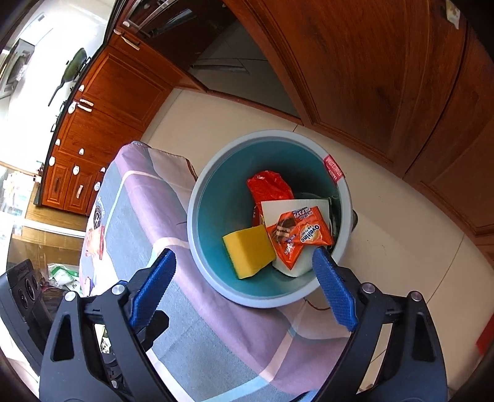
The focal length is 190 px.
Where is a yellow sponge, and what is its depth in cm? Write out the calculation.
Location: (249, 249)
Endpoints: (242, 229), (258, 271)
Span in pixels = sqrt((258 - 242)^2 + (271 - 229)^2) = 45 px
Real span: about 6.6 cm
Depth = focal length * real span / span in pixels = 190 * 6.6 / 45 = 27.9 cm
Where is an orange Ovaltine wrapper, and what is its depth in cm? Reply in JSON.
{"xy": [301, 235], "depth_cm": 26.9}
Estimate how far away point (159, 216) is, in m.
0.276
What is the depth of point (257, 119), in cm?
78.9
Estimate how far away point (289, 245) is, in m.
0.280
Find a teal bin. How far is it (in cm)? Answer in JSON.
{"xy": [198, 216], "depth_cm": 29.2}
